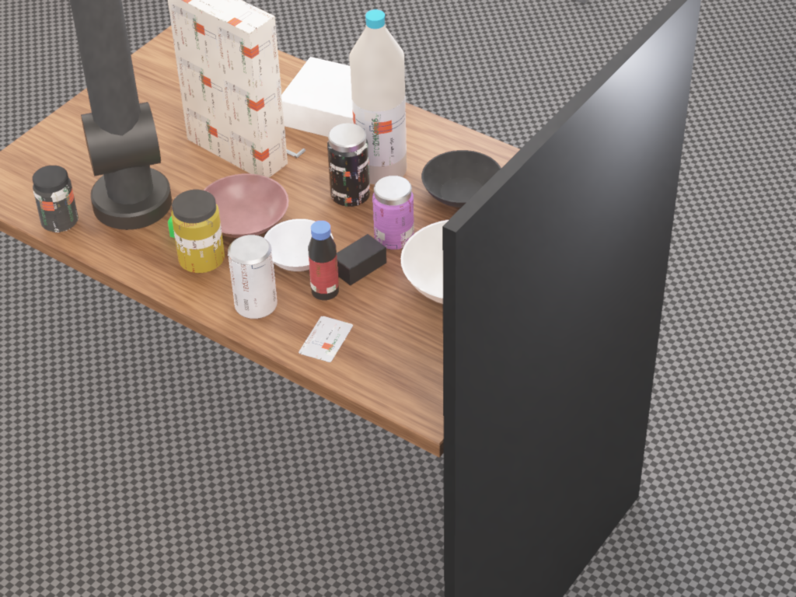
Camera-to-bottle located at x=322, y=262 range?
2.52 m
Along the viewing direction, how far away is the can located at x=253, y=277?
2.48 m
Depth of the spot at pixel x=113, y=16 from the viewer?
2.48 m
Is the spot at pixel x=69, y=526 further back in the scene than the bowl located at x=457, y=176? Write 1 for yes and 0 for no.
1
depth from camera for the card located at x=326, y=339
2.51 m
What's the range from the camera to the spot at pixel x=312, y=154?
2.83 m
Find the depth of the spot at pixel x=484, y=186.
2.10 m
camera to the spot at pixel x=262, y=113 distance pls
2.70 m
